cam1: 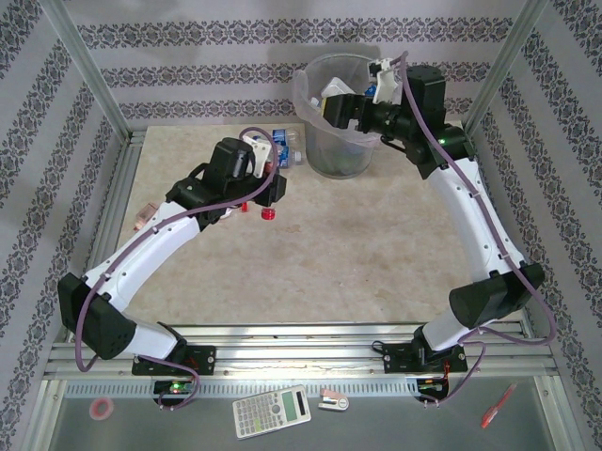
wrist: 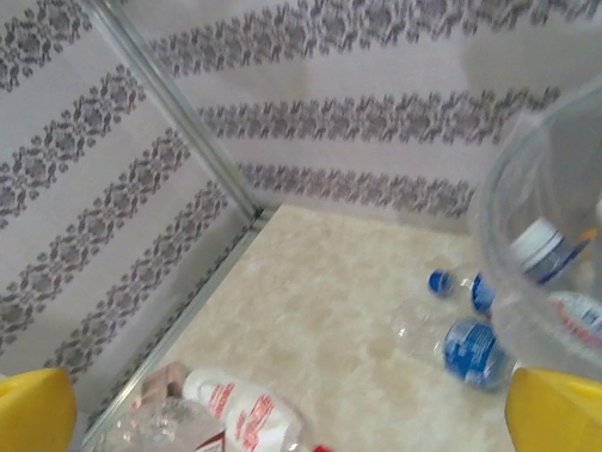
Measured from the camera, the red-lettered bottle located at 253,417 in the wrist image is 22.3in away.
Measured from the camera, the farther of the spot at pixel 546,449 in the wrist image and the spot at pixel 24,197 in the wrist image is the spot at pixel 24,197 in the wrist image.
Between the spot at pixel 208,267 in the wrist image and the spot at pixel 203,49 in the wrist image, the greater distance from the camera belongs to the spot at pixel 208,267 in the wrist image.
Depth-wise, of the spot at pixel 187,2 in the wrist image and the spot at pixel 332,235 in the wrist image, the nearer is the spot at pixel 187,2 in the wrist image.
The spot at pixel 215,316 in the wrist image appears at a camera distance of 31.3in.
